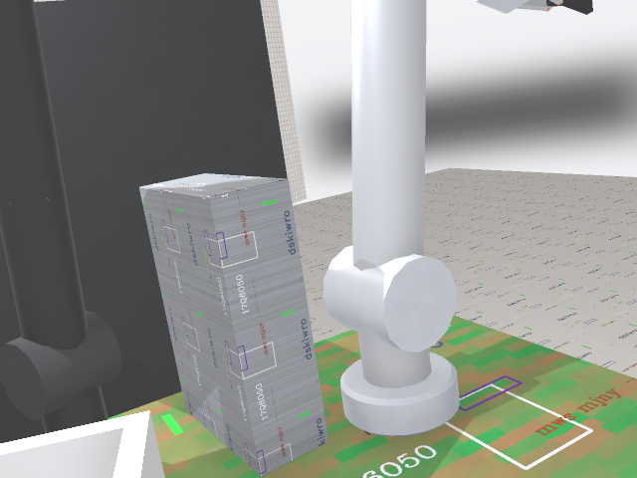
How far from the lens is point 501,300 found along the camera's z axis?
2617 millimetres

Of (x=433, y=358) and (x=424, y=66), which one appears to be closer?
(x=424, y=66)

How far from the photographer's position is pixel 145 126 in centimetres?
94.3

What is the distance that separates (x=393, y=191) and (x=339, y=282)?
0.303 feet

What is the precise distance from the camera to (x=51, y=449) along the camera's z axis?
33.4 cm

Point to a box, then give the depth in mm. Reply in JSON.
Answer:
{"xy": [238, 313], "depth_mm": 452}

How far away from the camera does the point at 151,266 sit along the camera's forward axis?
3.202 ft

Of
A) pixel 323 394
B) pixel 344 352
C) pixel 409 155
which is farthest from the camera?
pixel 344 352

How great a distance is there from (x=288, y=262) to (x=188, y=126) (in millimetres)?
571

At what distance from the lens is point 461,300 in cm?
268.3

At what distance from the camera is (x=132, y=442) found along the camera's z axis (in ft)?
1.06

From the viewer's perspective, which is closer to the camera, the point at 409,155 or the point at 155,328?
the point at 409,155

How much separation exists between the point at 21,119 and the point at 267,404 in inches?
10.43

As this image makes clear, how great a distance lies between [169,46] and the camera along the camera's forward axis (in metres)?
0.94

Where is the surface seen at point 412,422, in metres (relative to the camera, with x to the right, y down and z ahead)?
(0.076, 0.149, 0.499)

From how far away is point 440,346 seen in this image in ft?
2.19

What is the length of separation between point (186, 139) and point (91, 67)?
0.569ft

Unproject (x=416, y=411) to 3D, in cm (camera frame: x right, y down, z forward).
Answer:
(7.9, 14.0, 49.8)
